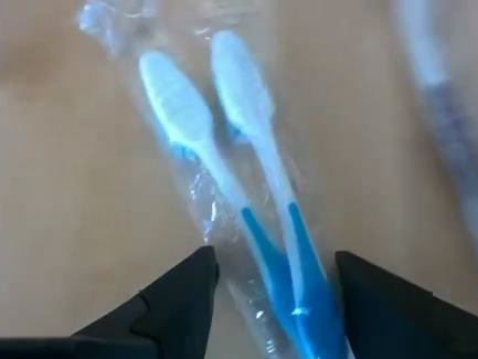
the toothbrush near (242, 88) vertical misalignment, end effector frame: 51 millimetres up
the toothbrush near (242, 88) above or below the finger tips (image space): above
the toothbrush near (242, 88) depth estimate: 102 millimetres
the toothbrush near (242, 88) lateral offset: 10 millimetres to the left
